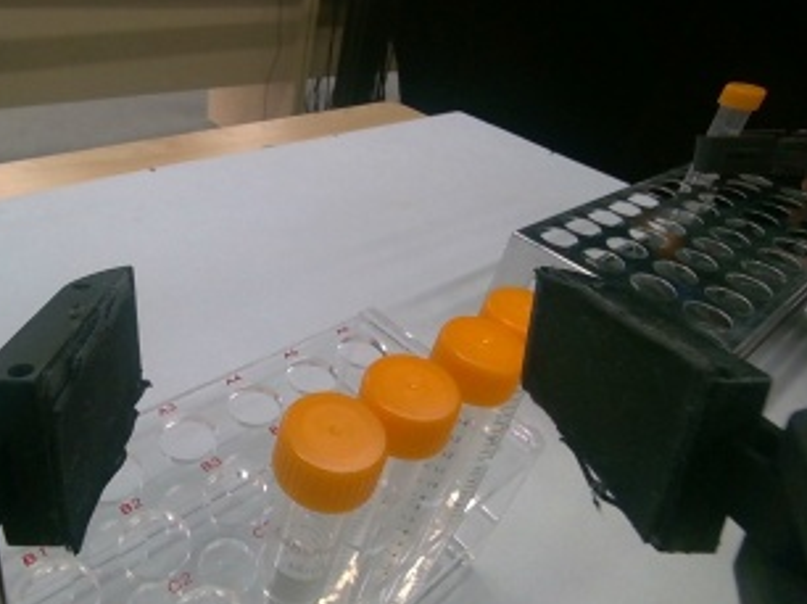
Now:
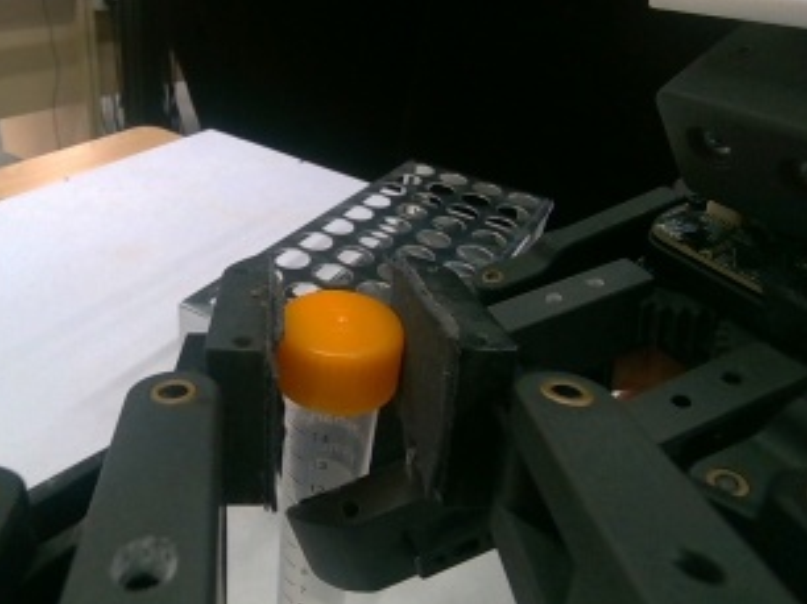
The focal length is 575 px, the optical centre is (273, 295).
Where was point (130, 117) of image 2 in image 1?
[338, 99]
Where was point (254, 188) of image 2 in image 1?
[508, 169]
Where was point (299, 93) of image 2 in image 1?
[519, 95]
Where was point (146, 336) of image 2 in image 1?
[429, 272]
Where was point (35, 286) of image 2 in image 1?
[327, 215]
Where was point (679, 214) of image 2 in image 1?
out of view
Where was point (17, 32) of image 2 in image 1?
[250, 9]
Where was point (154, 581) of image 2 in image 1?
on the gripper
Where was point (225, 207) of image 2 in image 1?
[483, 180]
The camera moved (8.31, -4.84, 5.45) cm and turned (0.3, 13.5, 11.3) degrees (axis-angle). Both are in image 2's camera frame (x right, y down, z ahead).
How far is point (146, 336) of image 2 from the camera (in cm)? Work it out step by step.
Match in image 1: (429, 272)
Lens distortion: small
With the camera's turn undone = (429, 272) rotated by (-0.3, -13.5, -11.3) degrees = (284, 260)
Shift in x = 284 - 146 = 138 px
Pixels from centre = 284 - 273 = 11 px
Depth = (focal length * move right - pixels from centre * move ahead) / shift = (575 * 8.31 - 11 * 5.45) / 138 = (4778.25 - 59.95) / 138 = 4718.3 / 138 = 34.2 cm
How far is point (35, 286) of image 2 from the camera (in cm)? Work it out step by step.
Match in image 1: (327, 215)
Lens distortion: small
With the camera's turn undone = (327, 215) rotated by (-0.3, -13.5, -11.3) degrees = (175, 222)
Shift in x = 175 - 35 = 140 px
Pixels from centre = 175 - 273 = -98 px
Depth = (focal length * move right - pixels from centre * move ahead) / shift = (575 * 8.31 - (-98) * 5.45) / 140 = (4778.25 - (-534.1)) / 140 = 5312.35 / 140 = 37.9 cm
